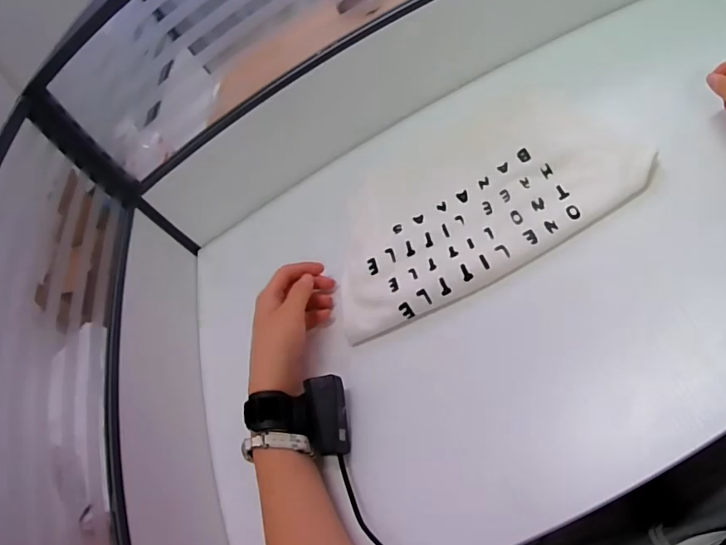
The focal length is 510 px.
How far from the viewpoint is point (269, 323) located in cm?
48.4

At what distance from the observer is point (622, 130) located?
0.448m

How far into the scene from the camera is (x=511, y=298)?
42.0cm

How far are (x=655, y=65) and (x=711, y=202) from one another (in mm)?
216

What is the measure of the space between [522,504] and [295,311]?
26.6cm

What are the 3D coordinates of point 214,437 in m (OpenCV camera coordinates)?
(-0.183, 0.186, 0.556)

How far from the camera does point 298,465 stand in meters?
0.423

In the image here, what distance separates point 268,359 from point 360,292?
4.42 inches

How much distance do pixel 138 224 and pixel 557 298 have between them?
51.9 centimetres

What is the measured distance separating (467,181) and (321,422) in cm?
28.3

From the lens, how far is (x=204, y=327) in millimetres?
645

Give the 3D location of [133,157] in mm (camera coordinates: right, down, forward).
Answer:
(-322, -139, 631)

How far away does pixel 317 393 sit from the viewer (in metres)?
0.446

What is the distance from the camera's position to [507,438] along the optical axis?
0.375 m

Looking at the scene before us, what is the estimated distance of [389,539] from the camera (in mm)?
398

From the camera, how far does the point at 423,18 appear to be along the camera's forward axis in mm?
717

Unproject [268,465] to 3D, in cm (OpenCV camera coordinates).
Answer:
(-9.0, 16.2, 41.3)
